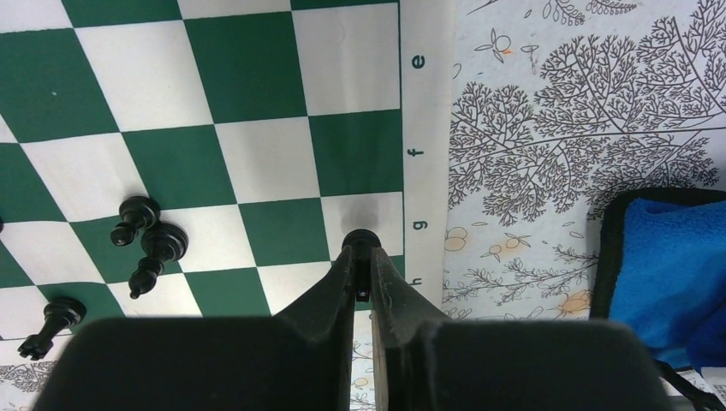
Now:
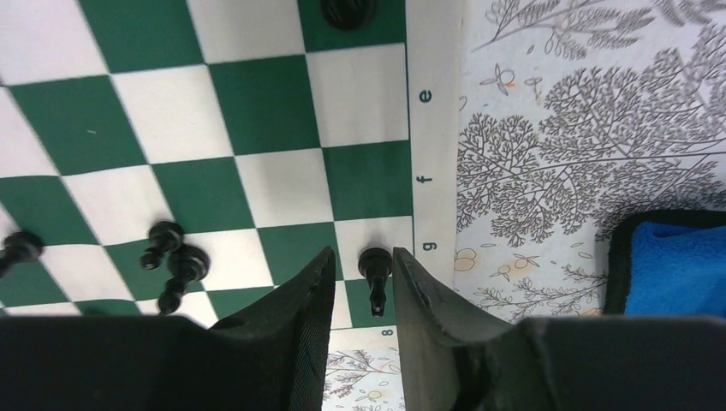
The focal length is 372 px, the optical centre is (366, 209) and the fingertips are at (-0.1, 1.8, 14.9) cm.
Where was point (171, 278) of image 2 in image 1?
[144, 256]
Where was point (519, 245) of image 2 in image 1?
[510, 224]
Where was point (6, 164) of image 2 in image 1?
out of view
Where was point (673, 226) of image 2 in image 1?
[665, 203]
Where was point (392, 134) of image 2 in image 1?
[383, 103]
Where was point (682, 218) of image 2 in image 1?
[673, 196]
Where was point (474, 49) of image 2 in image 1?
[470, 11]
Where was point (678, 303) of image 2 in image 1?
[666, 283]
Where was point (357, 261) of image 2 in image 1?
[342, 241]
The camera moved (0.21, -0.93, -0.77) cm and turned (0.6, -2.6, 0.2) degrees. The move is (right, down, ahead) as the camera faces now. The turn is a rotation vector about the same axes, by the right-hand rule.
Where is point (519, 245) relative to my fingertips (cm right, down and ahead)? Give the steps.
Match in image 1: (510, 224)
Lens distortion: small
With the camera's turn undone = (510, 224) rotated by (-0.6, 2.6, -0.2) degrees = (530, 228)
Shift in y = 228 - 245 = -17 px
Pixels from centre = 228 - 209 = 19 px
Depth = (focal length × move down - pixels from centre × move ahead) / shift = (372 × (-0.93) - 19 × (-0.77)) / (-17) = (-345.96 - (-14.63)) / (-17) = -331.33 / (-17) = 19.5 cm
Right of the camera = (x - centre x) × depth / focal length = (519 - 366) × 19.5 / 372 = 8.0 cm
Down from the camera = (y - centre y) × depth / focal length = (245 - 209) × 19.5 / 372 = 1.9 cm
From the fingertips = (right, down, depth) - fingertips = (8.0, 1.9, 19.5) - (-0.1, 1.8, 14.9) = (8.1, 0.1, 4.6) cm
Would closing now pinch that exact spot? no
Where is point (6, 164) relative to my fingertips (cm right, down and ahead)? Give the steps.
Match in image 1: out of view, so can't triangulate
Depth by eye ≈ 15.4 cm
Right of the camera ≈ -15.1 cm
Down from the camera ≈ -1.9 cm
From the fingertips = (right, down, depth) - fingertips = (-15.1, -1.9, 15.4) - (-0.1, 1.8, 14.9) = (-15.0, -3.7, 0.5) cm
Would closing now pinch that exact spot? no
